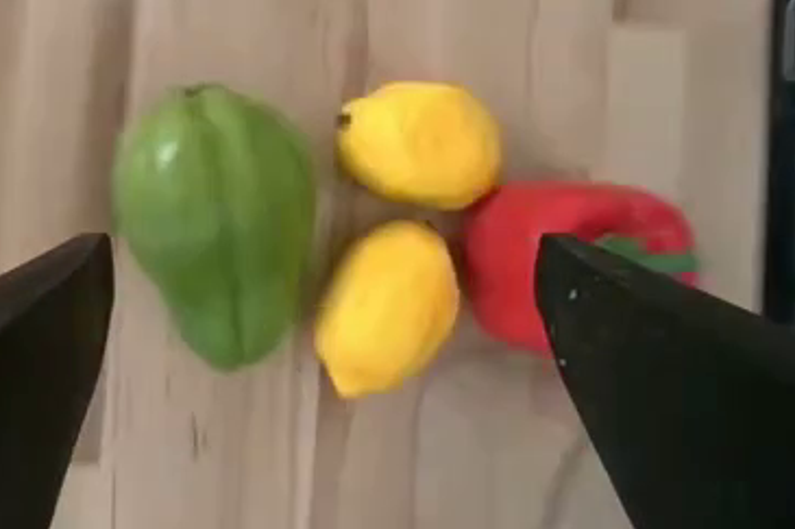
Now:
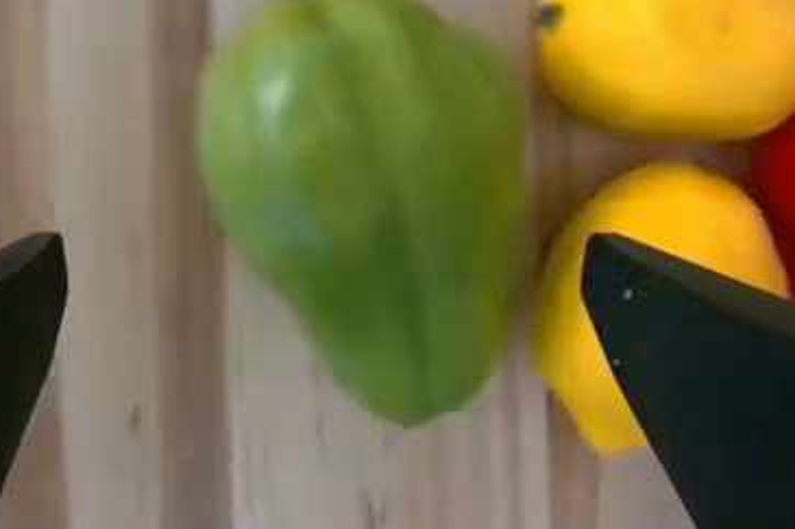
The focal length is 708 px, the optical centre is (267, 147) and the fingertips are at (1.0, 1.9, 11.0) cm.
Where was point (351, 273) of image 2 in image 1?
[200, 270]
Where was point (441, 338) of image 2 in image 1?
[252, 310]
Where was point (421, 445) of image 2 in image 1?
[236, 388]
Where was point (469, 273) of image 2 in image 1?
[273, 278]
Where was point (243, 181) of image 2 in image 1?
[141, 204]
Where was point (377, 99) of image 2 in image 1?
[228, 166]
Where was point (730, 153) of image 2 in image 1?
[448, 217]
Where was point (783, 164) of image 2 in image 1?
[474, 228]
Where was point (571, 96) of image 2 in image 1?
[352, 171]
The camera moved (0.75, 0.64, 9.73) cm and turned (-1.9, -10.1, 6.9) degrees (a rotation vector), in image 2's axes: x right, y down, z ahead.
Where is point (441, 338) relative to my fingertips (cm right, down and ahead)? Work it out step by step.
In image 1: (252, 310)
Lens distortion: small
Without the rotation = (252, 310) rotated by (1.9, 10.1, -6.9) degrees = (396, 281)
Disparity in y = 281 - 338 = -57 px
Pixels from centre = 281 - 147 = 134 px
Depth = (focal length * move down - pixels from centre * move ahead) / disparity = (708 * 0.64 - 134 * 9.73) / (-57) = (453.12 - 1303.82) / (-57) = -850.7 / (-57) = 14.9 cm
Right of the camera = (x - centre x) * depth / focal length = (441 - 267) * 14.9 / 708 = 3.7 cm
Down from the camera = (y - centre y) * depth / focal length = (338 - 147) * 14.9 / 708 = 4.0 cm
Offset = (right, down, depth) - fingertips = (3.7, 4.0, 14.9) - (1.0, 1.9, 11.0) = (2.7, 2.1, 3.9) cm
Between the fingers? no
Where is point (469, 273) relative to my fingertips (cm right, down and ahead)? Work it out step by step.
In image 1: (273, 278)
Lens distortion: small
Without the rotation = (273, 278) rotated by (1.9, 10.1, -6.9) degrees = (413, 247)
Disparity in x = 413 - 469 = -56 px
Pixels from centre = 413 - 267 = 146 px
Depth = (focal length * move right - pixels from centre * move ahead) / disparity = (708 * 0.75 - 146 * 9.73) / (-56) = (531 - 1420.58) / (-56) = -889.58 / (-56) = 15.9 cm
Right of the camera = (x - centre x) * depth / focal length = (469 - 267) * 15.9 / 708 = 4.5 cm
Down from the camera = (y - centre y) * depth / focal length = (273 - 147) * 15.9 / 708 = 2.8 cm
Offset = (right, down, depth) - fingertips = (4.5, 2.8, 15.9) - (1.0, 1.9, 11.0) = (3.5, 0.9, 4.9) cm
Between the fingers? no
